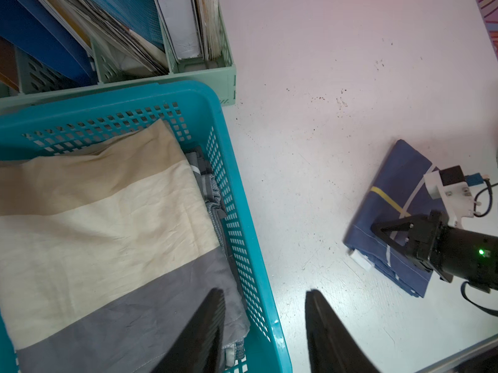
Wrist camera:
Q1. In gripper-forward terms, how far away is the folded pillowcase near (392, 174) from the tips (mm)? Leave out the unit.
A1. 286

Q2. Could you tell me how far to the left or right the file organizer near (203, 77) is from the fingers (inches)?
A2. left: 3.1

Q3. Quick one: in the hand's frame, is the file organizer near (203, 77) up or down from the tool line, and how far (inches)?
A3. up: 3.2

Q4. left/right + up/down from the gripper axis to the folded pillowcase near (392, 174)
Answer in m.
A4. right: 0.236 / down: 0.071

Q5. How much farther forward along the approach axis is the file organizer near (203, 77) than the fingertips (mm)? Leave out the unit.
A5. 240

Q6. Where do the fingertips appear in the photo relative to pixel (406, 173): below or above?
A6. below

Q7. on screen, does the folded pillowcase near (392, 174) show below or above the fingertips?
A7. above

